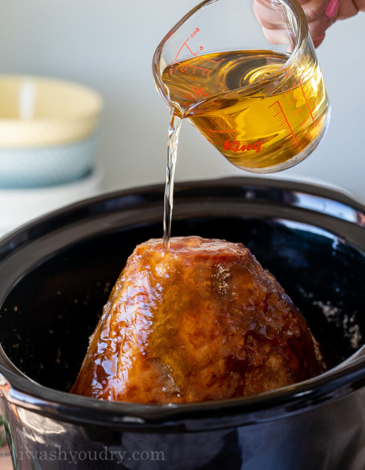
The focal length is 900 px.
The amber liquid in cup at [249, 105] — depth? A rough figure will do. approx. 55 cm
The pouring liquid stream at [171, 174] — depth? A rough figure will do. approx. 59 cm
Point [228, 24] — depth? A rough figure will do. approx. 62 cm
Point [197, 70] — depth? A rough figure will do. approx. 61 cm
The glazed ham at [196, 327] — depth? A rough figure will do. approx. 57 cm
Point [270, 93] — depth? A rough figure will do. approx. 54 cm
